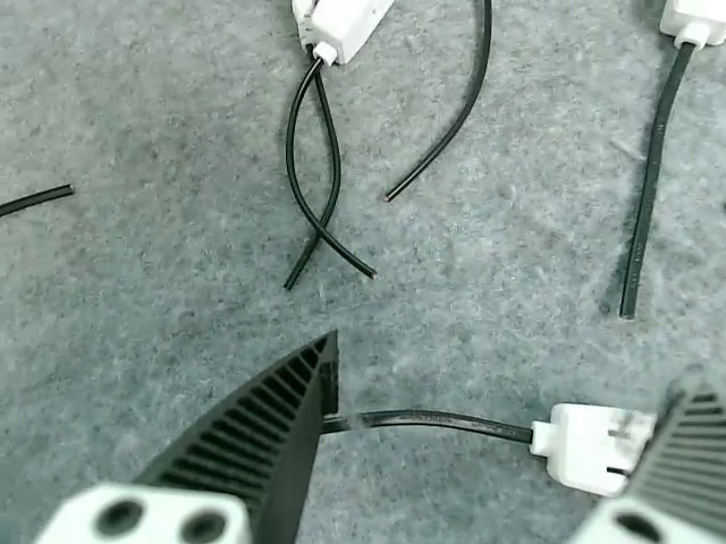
The camera sees the small white plastic two-prong plug at (589, 444) at a depth of 171 mm.
Between the surface at (117, 240) and the surface at (633, 211), the lens is nearest to the surface at (633, 211).
The distance from the camera to the surface at (466, 461) is 193 mm.
The surface at (151, 436) lies at roughly 214 mm from the camera.
The camera is separated from the surface at (508, 343) by 202 mm.
The straight-line distance between the surface at (633, 211) and the small white plastic two-prong plug at (589, 444) is 97 mm.
Judging by eye, the surface at (687, 356) is 191 mm from the camera.
Relative to the camera, the surface at (625, 297) sits at a depth of 196 mm.
